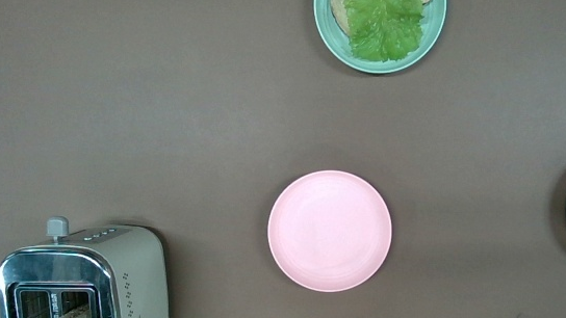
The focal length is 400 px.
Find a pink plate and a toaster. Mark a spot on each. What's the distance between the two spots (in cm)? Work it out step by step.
Pink plate: pixel (331, 226), depth ≈ 66.7 cm
Toaster: pixel (108, 269), depth ≈ 51.0 cm
Difference in the image plane ≈ 29.1 cm
Depth difference = 66.7 - 51.0 = 15.7 cm
Distance = √(difference in the image plane² + depth difference²) = √(29.1² + 15.7²) = 33.1 cm
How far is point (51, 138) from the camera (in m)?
0.649
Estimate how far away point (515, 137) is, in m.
0.646
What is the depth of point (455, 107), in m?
0.639
